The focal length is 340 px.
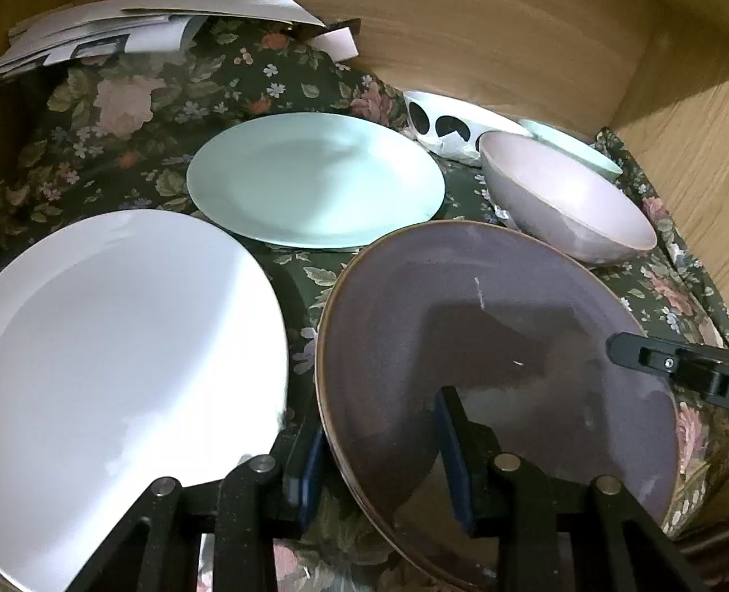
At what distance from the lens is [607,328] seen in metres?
0.17

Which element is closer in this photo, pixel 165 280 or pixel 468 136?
pixel 165 280

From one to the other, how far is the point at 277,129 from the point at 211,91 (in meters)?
0.07

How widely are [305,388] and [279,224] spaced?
0.11 metres

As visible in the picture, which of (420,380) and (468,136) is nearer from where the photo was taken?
(420,380)

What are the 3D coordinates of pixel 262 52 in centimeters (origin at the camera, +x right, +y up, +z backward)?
(-8.4, 19.4, -21.3)

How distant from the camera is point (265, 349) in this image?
123 mm

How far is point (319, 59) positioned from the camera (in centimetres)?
24.3

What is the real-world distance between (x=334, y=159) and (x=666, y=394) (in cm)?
28.9

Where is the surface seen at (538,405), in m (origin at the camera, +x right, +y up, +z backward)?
(0.081, -0.051, -0.138)

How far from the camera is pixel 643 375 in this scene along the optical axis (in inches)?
5.66

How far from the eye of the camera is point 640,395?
137mm

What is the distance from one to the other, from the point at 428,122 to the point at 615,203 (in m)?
0.19

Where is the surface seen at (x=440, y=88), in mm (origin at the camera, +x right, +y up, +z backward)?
(91, 266, -370)

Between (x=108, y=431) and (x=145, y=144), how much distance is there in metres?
0.24

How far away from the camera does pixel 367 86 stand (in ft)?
0.95

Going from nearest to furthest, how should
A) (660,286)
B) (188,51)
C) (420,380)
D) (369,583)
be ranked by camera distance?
1. (369,583)
2. (420,380)
3. (188,51)
4. (660,286)

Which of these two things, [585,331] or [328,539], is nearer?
[328,539]

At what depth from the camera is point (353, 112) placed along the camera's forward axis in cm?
30.3

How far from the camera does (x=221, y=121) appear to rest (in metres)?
0.25

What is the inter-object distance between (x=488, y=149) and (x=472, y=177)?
6.8 centimetres

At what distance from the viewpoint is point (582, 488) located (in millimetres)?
63

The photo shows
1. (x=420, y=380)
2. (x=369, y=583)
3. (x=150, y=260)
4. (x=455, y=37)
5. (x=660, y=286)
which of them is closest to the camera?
(x=369, y=583)
